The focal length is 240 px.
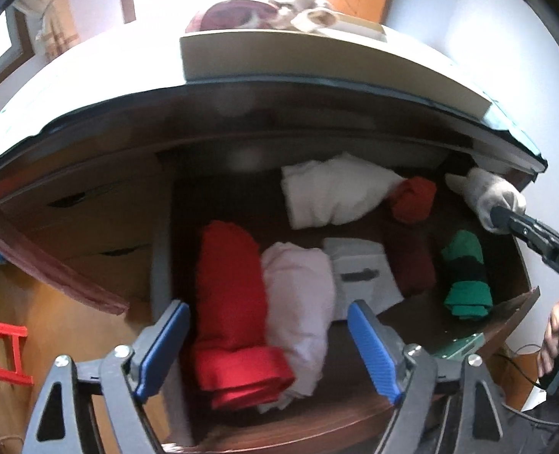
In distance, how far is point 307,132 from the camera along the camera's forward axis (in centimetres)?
17.8

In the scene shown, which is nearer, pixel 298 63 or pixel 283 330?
pixel 298 63

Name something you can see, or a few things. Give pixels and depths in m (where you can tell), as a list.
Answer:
- green roll (466, 274): 0.213 m
- open wooden drawer (283, 438)
- white folded cloth (332, 193): 0.220 m
- beige-grey rolled garment (492, 193)
- red roll (229, 305): 0.144 m
- white packet (363, 270): 0.204 m

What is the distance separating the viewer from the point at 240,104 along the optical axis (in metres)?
0.134

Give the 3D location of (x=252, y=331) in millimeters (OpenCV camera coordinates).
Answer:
(-17, 69, 143)

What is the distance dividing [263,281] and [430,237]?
0.229m

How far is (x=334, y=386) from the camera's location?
164 millimetres

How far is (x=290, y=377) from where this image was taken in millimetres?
124

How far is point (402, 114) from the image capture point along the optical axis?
0.522ft

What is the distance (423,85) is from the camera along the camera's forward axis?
138mm

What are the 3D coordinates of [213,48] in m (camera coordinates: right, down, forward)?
(-0.035, -0.102, 0.099)

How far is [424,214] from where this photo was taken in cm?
25.7

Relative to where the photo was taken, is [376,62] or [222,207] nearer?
[376,62]

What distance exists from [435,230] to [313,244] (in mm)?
184

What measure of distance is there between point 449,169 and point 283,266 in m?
0.339

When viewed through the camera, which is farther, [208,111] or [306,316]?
[306,316]

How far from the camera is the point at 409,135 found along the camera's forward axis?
18.9 centimetres

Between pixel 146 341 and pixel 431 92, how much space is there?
25.4cm
